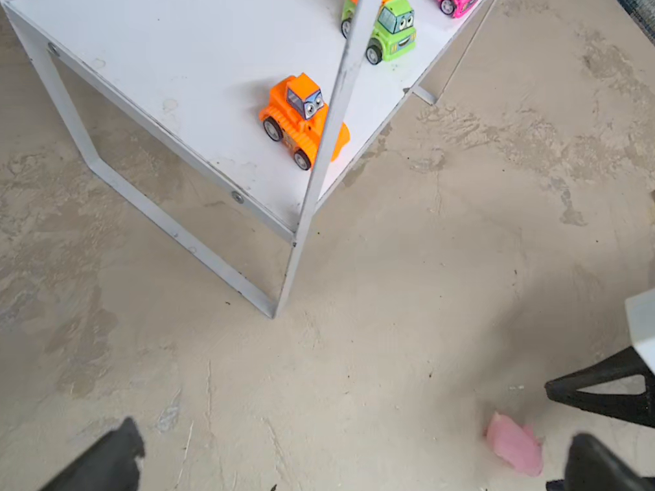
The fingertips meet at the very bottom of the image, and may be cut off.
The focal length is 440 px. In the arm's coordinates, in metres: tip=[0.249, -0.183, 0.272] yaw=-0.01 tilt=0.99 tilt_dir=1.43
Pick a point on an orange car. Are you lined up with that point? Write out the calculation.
Orange car: at (293, 116)
Going straight down, the gripper lands at: (275, 470)
Gap right in the image ≈ -0.014 m (as if seen from straight overhead; perspective puts the point's pixel right of the landing spot)
Gap up in the image ≈ 0.144 m
Image right, in the arm's axes = (cos(yaw), sin(yaw)) = (cos(-0.01), sin(-0.01)) = (1.000, -0.010)
Image up, in the arm's axes = (-sin(yaw), cos(yaw)) = (0.010, 1.000)
Move = gap right × image right + gap up × image up = -0.014 × (1.000, -0.010) + 0.144 × (0.010, 1.000) = (-0.013, 0.144) m
New position = tip + move = (0.249, -0.183) + (-0.013, 0.144) = (0.236, -0.039) m
Length of the move = √((-0.013)² + 0.144²) = 0.145 m
Lined up (within 0.02 m)? 0.145 ≥ 0.02, so no
